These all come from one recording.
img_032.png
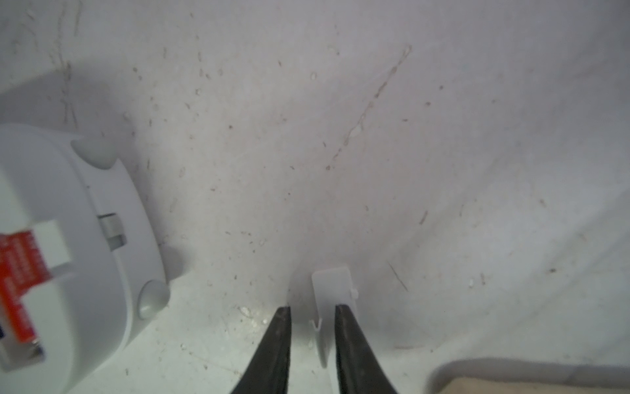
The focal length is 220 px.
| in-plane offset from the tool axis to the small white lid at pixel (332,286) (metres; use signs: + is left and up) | (-0.009, +0.009) |
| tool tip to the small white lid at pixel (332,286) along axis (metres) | 0.008 |
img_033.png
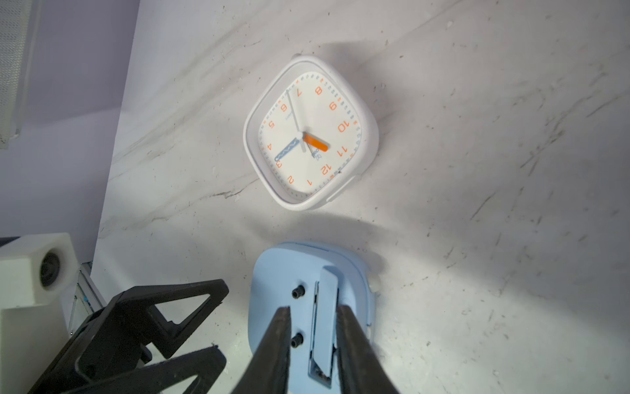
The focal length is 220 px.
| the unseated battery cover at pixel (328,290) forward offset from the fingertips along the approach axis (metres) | 0.037 |
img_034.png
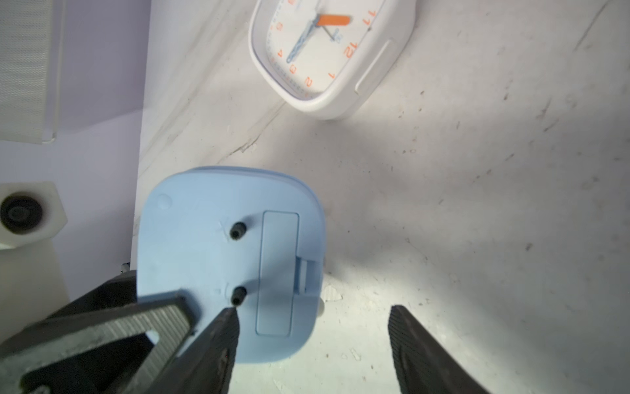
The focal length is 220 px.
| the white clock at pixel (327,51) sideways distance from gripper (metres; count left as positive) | -0.009 |
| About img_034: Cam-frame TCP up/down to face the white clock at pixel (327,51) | up |
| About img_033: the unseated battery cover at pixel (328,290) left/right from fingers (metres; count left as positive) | -0.011 |
